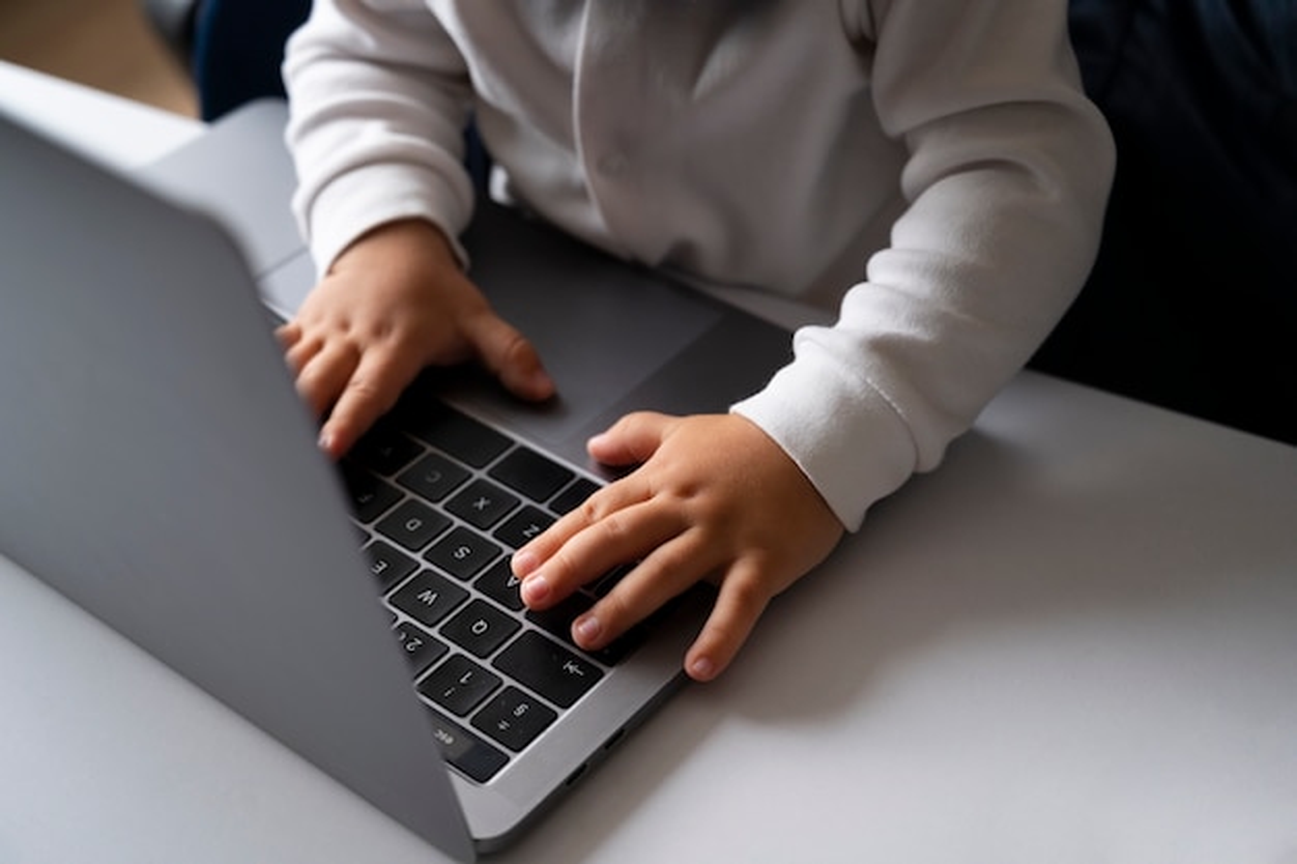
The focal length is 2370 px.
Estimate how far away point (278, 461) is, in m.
0.525
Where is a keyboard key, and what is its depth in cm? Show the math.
Pixel: (564, 628)
Opposite edges: (529, 612), (632, 649)
Size in the image = √((632 − 529)² + (649 − 612)²) = 109 px
True size ≈ 3.2 cm
Distance = focal length × true size / size in the image = 2370 × 3.2 / 109 = 69.6 cm
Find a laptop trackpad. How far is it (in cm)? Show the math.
Pixel: (577, 322)
Opposite edges: (465, 241), (722, 409)
Size in the image = √((722 − 465)² + (409 − 241)²) = 307 px
True size ≈ 10.4 cm
Distance = focal length × true size / size in the image = 2370 × 10.4 / 307 = 80.3 cm
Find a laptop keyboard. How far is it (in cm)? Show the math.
Pixel: (467, 579)
Opposite edges: (421, 400), (525, 749)
Size in the image = √((525 − 421)² + (749 − 400)²) = 364 px
True size ≈ 10.7 cm
Distance = focal length × true size / size in the image = 2370 × 10.7 / 364 = 69.7 cm
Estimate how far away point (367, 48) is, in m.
0.873
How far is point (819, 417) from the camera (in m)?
0.716
